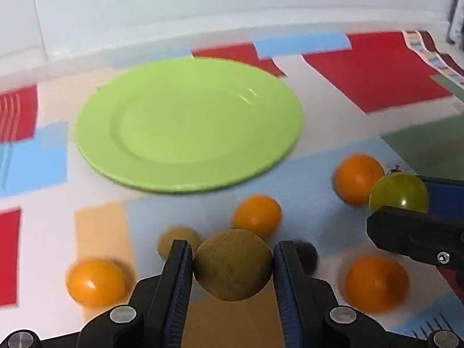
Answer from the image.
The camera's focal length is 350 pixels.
What's the z-distance of the green plate from the camera?
a. 0.334m
b. 0.218m
c. 0.142m
=> a
Please tell me the depth of the brownish speckled fruit at (234, 264) as seen from the camera.
a. 0.220m
b. 0.060m
c. 0.031m
d. 0.115m
=> d
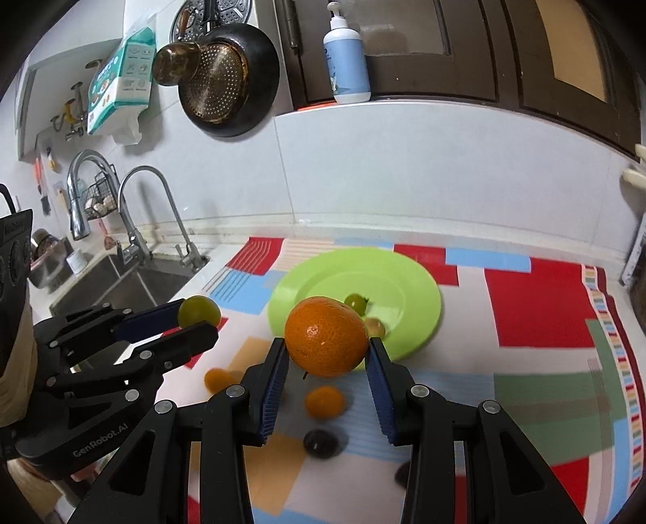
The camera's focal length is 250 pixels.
What's the z-distance of the large orange at (326, 337) from the camera?
a. 0.061m
b. 0.098m
c. 0.038m
d. 0.024m
=> b
Please tell me the depth of the green plate as seen from the camera.
a. 0.599m
b. 0.309m
=> b
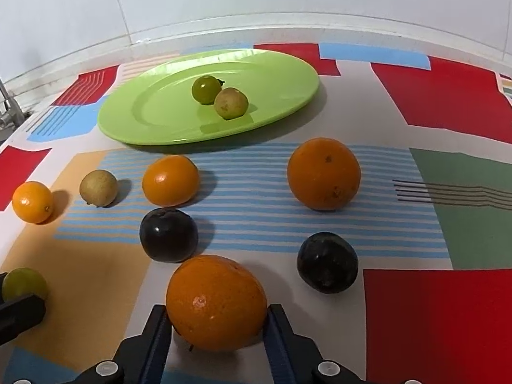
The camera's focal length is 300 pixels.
What's the z-distance of the yellowish fruit at (98, 189) from the camera?
a. 0.693m
b. 0.183m
c. 0.356m
=> b
Please tell me the depth of the green plate as seen from the camera.
a. 0.274m
b. 0.415m
=> a
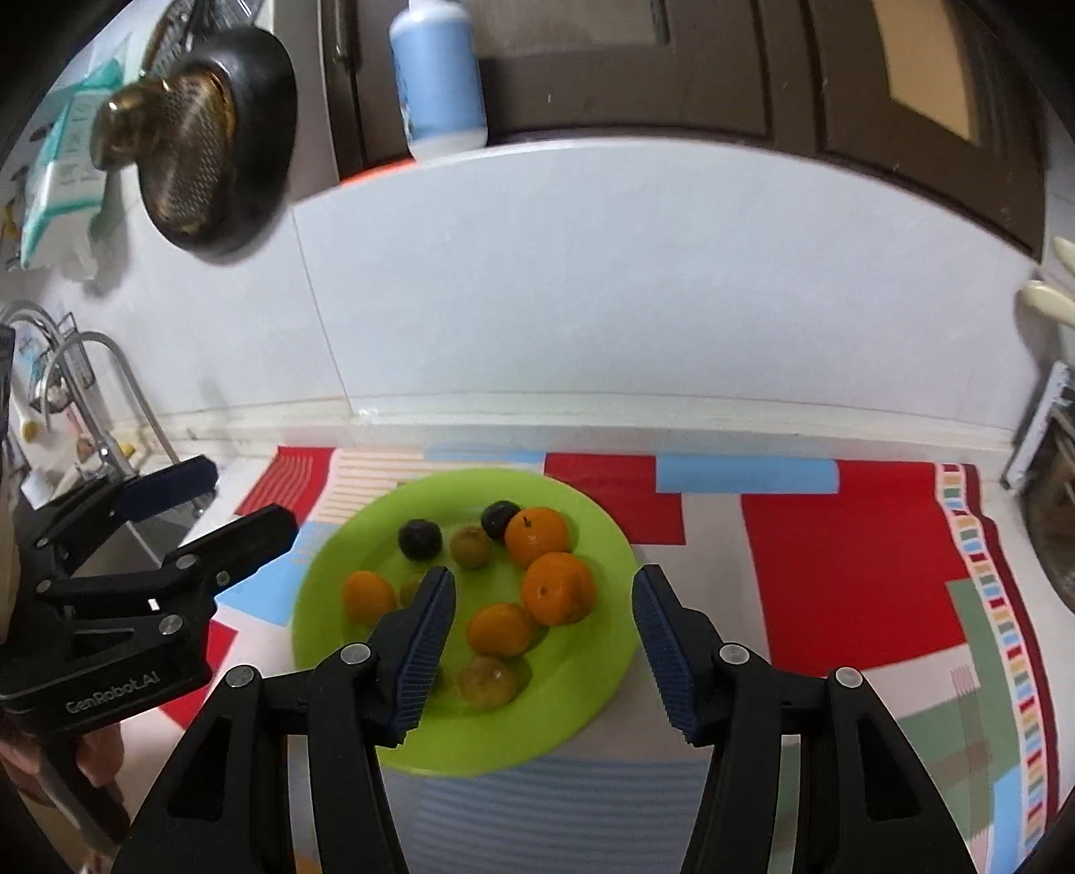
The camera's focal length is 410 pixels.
What's the z-distance of the orange at (557, 583) from the camera?
a. 0.208m
b. 0.333m
=> a
Please tell me the depth of the plate as seen from the camera.
a. 0.094m
b. 0.195m
=> b
